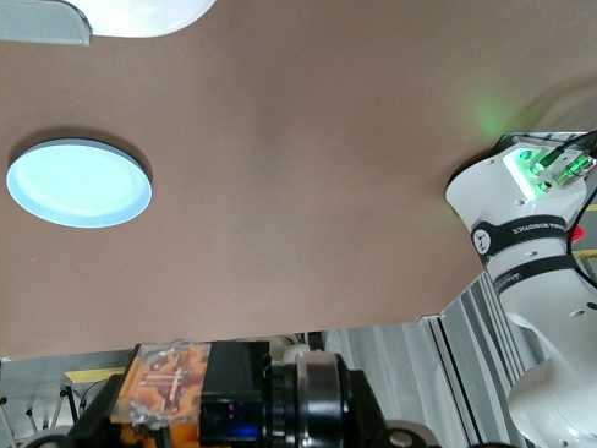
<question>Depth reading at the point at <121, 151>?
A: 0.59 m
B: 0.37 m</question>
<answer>A</answer>
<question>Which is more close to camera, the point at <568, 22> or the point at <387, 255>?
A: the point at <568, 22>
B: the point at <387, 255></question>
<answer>A</answer>
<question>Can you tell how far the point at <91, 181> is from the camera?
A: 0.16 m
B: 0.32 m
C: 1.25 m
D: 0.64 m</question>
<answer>D</answer>
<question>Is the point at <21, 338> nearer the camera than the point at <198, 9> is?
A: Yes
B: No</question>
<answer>B</answer>
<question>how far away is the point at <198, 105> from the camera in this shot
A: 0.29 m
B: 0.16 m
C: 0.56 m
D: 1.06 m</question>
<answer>C</answer>
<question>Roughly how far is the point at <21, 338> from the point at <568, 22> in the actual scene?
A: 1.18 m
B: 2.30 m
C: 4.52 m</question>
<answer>A</answer>
